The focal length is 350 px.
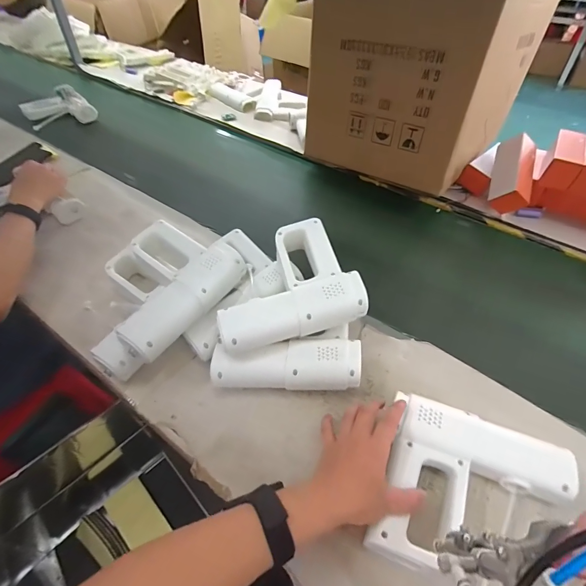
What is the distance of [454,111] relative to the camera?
26.70 inches

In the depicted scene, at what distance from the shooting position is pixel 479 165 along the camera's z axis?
87.1cm

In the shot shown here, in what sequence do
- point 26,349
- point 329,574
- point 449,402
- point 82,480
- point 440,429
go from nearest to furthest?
point 329,574 < point 440,429 < point 449,402 < point 26,349 < point 82,480

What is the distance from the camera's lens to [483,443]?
16.25 inches

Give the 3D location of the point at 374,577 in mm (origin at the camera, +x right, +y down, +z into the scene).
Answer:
(89, 308, 379)

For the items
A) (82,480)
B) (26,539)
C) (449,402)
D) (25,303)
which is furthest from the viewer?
(82,480)

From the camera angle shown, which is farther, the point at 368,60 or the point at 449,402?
the point at 368,60

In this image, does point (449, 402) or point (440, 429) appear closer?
point (440, 429)

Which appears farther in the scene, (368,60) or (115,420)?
(115,420)

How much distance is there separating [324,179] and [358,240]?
0.198m

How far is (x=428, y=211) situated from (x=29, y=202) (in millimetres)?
874

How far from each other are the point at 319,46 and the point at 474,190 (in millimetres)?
490

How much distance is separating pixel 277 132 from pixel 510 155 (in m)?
0.681

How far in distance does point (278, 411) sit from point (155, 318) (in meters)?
0.210

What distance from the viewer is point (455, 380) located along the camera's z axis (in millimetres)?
519

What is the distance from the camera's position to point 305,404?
0.492 m

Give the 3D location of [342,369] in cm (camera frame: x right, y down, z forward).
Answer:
(6.7, 10.3, 47.2)

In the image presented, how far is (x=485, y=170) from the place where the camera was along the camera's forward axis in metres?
0.871

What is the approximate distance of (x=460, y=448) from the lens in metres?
0.415

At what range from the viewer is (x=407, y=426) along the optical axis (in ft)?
1.408

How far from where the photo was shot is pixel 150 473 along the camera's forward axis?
105.6 cm

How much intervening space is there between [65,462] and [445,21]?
3.968ft

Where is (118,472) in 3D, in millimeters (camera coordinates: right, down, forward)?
(-510, 525, 1025)
